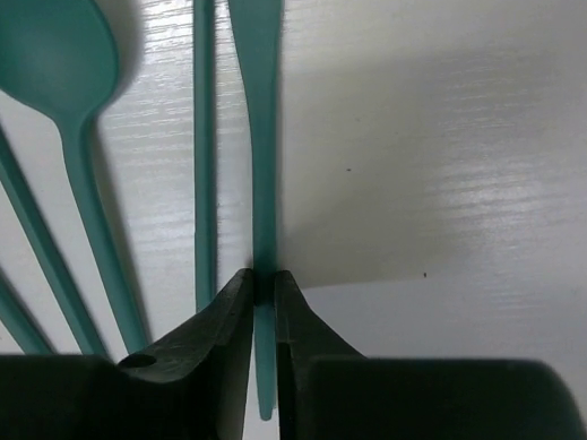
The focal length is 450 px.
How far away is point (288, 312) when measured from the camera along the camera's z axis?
103 millimetres

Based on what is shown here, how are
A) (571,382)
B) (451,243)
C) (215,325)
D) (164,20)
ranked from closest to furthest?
(215,325) < (164,20) < (451,243) < (571,382)

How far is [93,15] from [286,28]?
4.7cm

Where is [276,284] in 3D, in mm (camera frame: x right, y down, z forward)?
(-5, 19, 129)

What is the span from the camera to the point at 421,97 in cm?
11.9

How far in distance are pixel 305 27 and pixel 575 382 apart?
154 mm

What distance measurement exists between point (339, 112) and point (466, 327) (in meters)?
0.087

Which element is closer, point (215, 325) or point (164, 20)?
point (215, 325)

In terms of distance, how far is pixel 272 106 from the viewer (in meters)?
0.122

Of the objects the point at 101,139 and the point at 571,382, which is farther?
the point at 571,382

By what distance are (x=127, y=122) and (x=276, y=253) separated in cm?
6.1

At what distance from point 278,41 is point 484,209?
7.6 cm

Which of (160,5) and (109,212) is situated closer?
(160,5)

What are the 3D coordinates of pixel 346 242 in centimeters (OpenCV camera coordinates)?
(1.7, 0.7, 14.1)

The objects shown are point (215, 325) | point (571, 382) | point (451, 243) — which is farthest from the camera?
point (571, 382)

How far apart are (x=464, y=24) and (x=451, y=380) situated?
4.02 inches

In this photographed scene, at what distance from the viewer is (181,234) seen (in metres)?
0.144

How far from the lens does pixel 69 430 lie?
0.032 m

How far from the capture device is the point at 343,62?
116mm

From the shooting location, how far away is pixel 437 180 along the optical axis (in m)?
0.129

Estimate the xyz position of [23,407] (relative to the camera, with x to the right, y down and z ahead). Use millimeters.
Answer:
(-19, 13, 30)

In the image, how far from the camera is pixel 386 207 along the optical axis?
0.134m

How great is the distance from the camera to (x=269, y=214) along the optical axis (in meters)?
0.138
